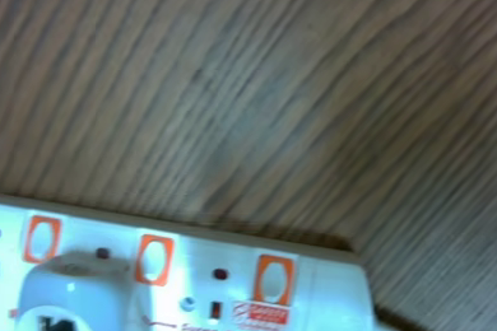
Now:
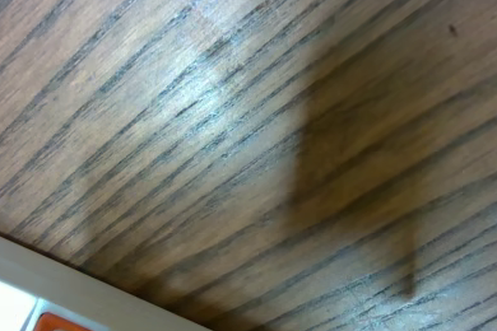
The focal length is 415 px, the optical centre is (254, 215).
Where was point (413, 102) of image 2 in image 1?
[305, 65]
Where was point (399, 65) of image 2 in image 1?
[290, 49]
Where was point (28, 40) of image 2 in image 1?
[105, 98]
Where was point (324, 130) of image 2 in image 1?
[264, 95]
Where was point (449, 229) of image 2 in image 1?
[353, 128]
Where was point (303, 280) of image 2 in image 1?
[282, 185]
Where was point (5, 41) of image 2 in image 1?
[94, 102]
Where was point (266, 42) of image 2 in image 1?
[220, 60]
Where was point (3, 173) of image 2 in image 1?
[104, 174]
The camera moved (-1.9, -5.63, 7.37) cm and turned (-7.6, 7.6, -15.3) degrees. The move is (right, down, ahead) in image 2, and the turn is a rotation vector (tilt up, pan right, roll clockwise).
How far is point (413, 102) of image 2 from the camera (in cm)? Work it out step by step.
In image 1: (305, 65)
Lens distortion: small
Without the rotation = (305, 65) rotated by (7.6, -7.6, 15.3) degrees = (298, 15)
Disparity in x = 298 - 413 = -115 px
Pixels from centre = 298 - 254 = 44 px
Depth = (focal length * move right - pixels from centre * move ahead) / disparity = (415 * (-1.9) - 44 * 7.37) / (-115) = (-788.5 - 324.28) / (-115) = -1112.78 / (-115) = 9.7 cm
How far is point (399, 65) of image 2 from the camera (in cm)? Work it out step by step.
In image 1: (290, 49)
Lens distortion: small
Without the rotation = (290, 49) rotated by (7.6, -7.6, 15.3) degrees = (288, -7)
Disparity in x = 288 - 399 = -111 px
Pixels from centre = 288 - 254 = 34 px
Depth = (focal length * move right - pixels from centre * move ahead) / disparity = (415 * (-1.9) - 34 * 7.37) / (-111) = (-788.5 - 250.58) / (-111) = -1039.08 / (-111) = 9.4 cm
